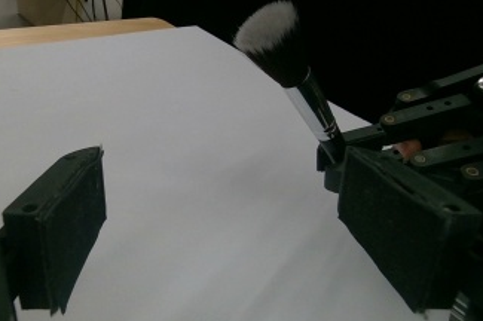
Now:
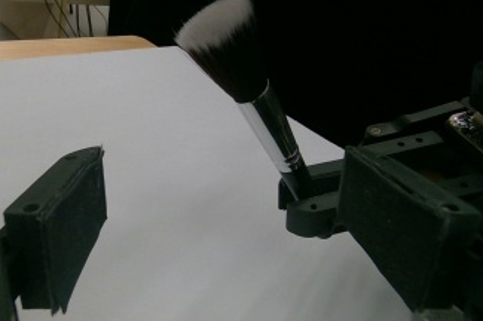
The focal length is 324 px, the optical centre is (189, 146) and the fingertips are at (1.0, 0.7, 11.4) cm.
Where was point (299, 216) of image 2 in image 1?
[336, 176]
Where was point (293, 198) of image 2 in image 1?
[330, 161]
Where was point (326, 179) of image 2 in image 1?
[360, 143]
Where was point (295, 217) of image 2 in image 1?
[332, 177]
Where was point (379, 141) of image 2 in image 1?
[408, 107]
